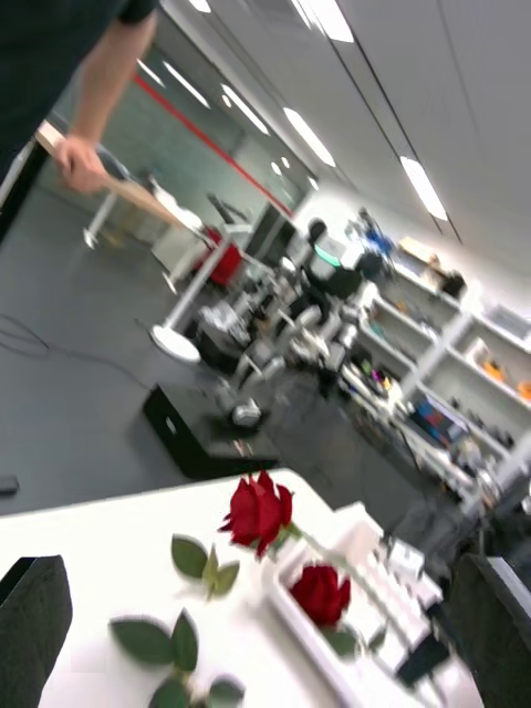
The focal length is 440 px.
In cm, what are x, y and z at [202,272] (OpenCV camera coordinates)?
(-51.7, -70.3, 374.3)

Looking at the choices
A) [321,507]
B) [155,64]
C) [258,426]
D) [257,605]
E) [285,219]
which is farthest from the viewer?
[155,64]

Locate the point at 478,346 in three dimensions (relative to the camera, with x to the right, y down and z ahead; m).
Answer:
(2.850, -0.097, 5.719)

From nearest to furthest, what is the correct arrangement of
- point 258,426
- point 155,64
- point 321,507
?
point 321,507, point 258,426, point 155,64

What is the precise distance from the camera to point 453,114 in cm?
349.0

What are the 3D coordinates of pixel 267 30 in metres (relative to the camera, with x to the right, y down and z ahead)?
(0.039, -3.093, 4.092)

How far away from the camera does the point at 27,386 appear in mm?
2052

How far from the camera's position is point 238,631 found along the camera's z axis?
55.0 cm

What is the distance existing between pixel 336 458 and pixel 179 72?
5.120 metres

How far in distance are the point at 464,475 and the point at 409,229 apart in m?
4.411

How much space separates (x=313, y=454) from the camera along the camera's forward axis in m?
3.597

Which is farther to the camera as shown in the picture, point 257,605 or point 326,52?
point 326,52

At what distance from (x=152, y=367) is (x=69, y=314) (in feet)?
2.227

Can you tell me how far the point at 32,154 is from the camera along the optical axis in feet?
4.469

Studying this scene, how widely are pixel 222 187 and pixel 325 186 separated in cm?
154.8

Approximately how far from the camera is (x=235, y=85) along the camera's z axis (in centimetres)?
568.9

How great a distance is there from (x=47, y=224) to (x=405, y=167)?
403.6cm

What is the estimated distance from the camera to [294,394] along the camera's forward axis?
4777mm

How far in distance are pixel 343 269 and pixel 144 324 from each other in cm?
218.7

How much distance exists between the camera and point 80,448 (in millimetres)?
1912

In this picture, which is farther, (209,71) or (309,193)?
(309,193)

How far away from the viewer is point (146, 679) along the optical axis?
42.7 centimetres

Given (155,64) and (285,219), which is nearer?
(285,219)
